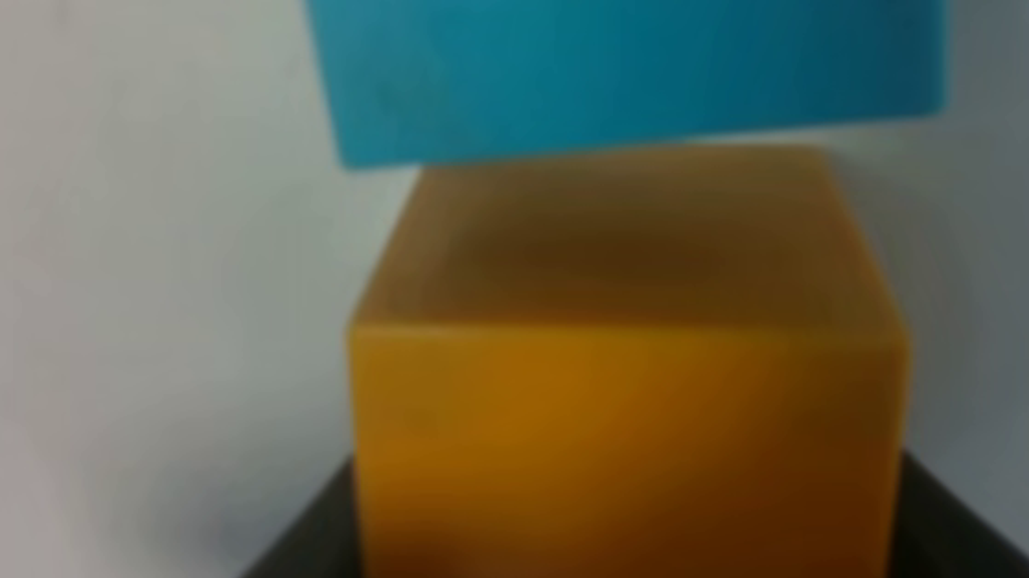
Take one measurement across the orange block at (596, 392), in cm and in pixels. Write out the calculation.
True size ≈ 4.0 cm
Edge pixels: (354, 392), (904, 392)
Size in the image = 904 - 354 = 550 px
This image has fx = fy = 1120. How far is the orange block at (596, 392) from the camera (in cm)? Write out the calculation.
Distance from the camera = focal length * true size / size in the image = 1120 * 4.0 / 550 = 8.1 cm
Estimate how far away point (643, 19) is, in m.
0.072
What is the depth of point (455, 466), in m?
0.084
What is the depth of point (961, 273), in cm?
11.6
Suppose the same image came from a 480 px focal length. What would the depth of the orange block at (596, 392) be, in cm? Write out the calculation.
Distance from the camera = focal length * true size / size in the image = 480 * 4.0 / 550 = 3.5 cm
